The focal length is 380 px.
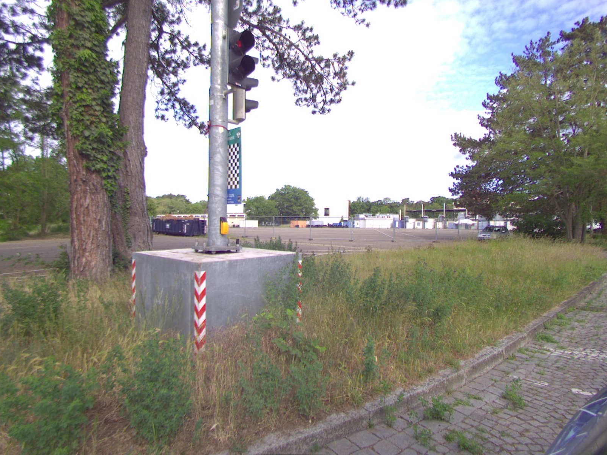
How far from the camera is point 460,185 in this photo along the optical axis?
36727mm

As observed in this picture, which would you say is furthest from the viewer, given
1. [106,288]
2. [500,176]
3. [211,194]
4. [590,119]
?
[500,176]

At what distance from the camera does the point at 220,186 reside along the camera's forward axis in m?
4.26

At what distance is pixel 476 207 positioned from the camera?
39.5 metres

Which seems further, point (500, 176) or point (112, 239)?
point (500, 176)

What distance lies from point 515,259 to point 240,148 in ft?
32.9

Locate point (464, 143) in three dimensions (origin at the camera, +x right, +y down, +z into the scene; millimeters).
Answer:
(16120, -8153, 38400)

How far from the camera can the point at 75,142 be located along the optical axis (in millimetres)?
5754

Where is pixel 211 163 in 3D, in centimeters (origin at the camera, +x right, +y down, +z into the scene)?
(-106, -71, 427)

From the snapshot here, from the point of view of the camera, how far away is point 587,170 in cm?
2540

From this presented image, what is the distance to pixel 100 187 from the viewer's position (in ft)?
19.8

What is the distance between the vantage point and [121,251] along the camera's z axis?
7385mm

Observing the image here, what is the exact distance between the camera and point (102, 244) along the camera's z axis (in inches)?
241

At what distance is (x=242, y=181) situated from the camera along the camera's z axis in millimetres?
4255

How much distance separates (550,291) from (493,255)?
4.42m

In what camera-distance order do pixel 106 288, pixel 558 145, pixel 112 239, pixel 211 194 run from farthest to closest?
1. pixel 558 145
2. pixel 112 239
3. pixel 106 288
4. pixel 211 194

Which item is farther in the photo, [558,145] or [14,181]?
[558,145]

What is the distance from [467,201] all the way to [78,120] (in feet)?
118

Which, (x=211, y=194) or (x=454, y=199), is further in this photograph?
(x=454, y=199)

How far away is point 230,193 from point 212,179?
29cm

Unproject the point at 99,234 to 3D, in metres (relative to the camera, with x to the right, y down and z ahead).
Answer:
(-3.37, 0.10, 6.09)

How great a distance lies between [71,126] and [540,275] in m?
9.85

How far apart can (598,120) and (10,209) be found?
36362 mm
